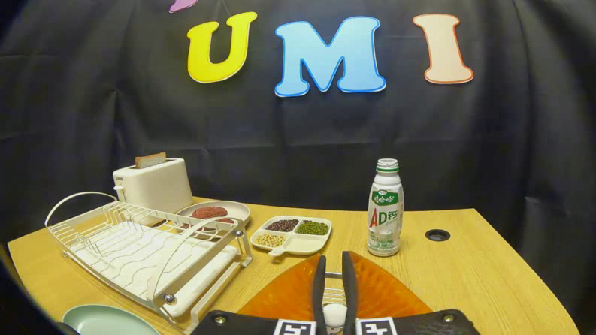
> Range to pixel (305, 327)? I need it in inches.
Maybe 2.7 inches.
> What's the distance to pixel (428, 255) from the camera position? I need it in inches.
Looks like 15.2 inches.
> quick check: the white dish rack @ (151, 250) or pixel (181, 29) closer to cam?
Looks like the white dish rack @ (151, 250).
> What's the extra depth of pixel (380, 91) beyond pixel (467, 249)? I need it in inches.
11.8 inches more distance.
> For this photo, is pixel (362, 220) or pixel (382, 208) closer to the camera?
pixel (382, 208)
> How much distance lies between the white dish rack @ (151, 250) and pixel (428, 255), point to point? I need it in inches.
They're about 21.3 inches apart.
